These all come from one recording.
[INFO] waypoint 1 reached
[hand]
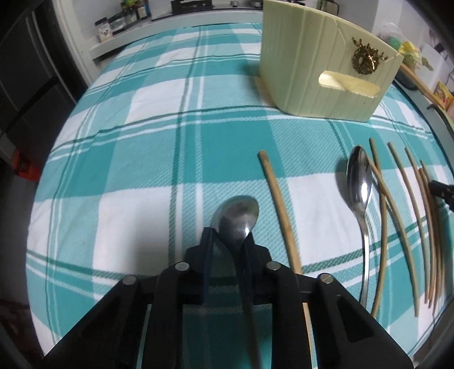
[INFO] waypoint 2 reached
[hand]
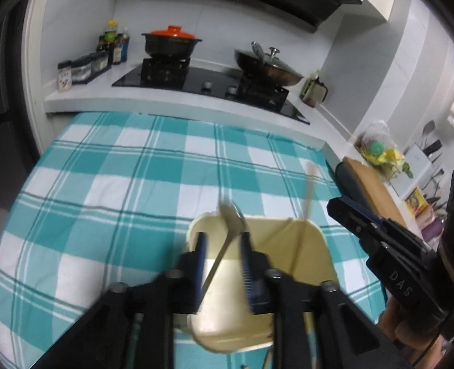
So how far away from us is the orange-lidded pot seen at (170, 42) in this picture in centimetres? About 50.5cm.
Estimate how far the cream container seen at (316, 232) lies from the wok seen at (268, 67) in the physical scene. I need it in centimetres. About 60.6cm.
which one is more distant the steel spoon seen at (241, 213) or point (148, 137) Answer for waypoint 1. Point (148, 137).
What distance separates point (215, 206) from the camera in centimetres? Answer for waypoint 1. About 13.4cm.
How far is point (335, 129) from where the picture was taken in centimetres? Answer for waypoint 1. About 16.6cm.
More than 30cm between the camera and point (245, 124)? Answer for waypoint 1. No.
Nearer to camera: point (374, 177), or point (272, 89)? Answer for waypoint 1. Point (374, 177).
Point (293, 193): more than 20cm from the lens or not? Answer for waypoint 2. Yes.
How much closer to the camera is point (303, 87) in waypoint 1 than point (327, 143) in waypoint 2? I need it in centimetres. 46.5cm.
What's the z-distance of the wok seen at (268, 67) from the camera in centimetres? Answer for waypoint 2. About 56.4cm.
